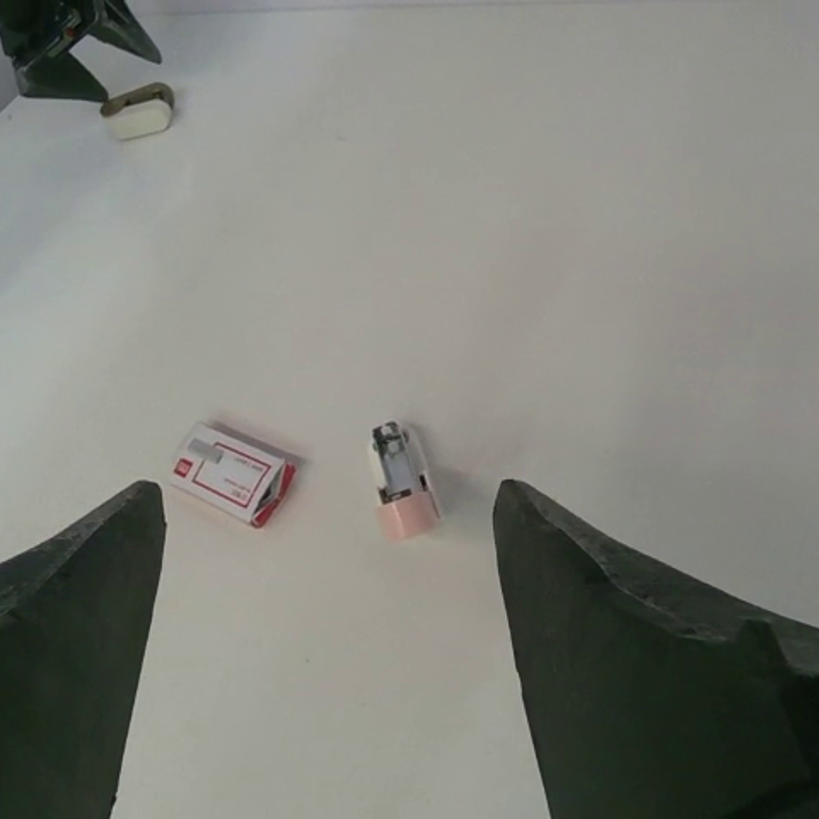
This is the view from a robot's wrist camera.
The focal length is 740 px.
Quick check: fingertips to the box near (238,476), along the approach axis, how far? Report lengths in cm. Leave out the unit.
13.9

